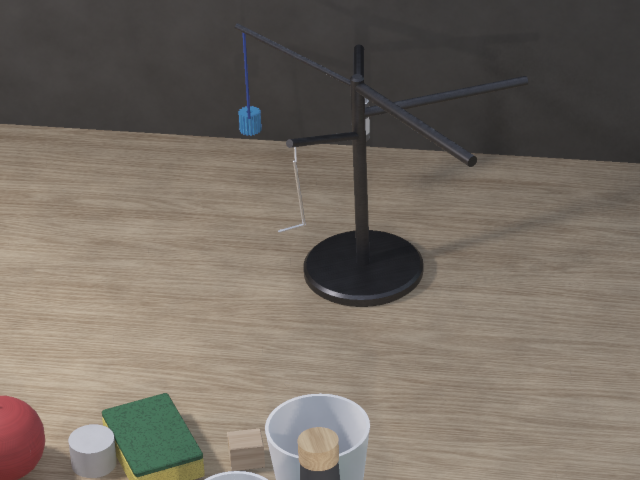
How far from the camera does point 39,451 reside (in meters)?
2.20

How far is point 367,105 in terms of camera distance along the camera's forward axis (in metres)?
2.49

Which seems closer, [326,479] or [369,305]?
[326,479]

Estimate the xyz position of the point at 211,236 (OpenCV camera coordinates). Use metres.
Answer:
(-0.113, -0.004, 2.536)

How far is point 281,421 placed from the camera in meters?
2.12

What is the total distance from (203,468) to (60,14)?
65.0cm

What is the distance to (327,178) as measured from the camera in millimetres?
2619

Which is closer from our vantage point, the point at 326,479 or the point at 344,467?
the point at 326,479

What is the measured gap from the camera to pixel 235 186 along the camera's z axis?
2613mm

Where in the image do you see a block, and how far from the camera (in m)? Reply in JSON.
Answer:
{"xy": [246, 449], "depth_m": 2.208}

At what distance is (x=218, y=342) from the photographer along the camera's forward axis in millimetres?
2384

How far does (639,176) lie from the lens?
2.60 metres

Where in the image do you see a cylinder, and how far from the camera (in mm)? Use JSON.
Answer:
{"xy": [92, 451], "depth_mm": 2206}

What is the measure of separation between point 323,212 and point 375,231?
0.08 m

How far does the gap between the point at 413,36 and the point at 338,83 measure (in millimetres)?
105

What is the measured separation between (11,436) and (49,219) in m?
0.45

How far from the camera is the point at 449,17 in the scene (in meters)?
2.56

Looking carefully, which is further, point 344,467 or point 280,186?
point 280,186

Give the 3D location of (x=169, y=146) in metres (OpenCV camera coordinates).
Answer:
(-0.167, -0.103, 2.685)
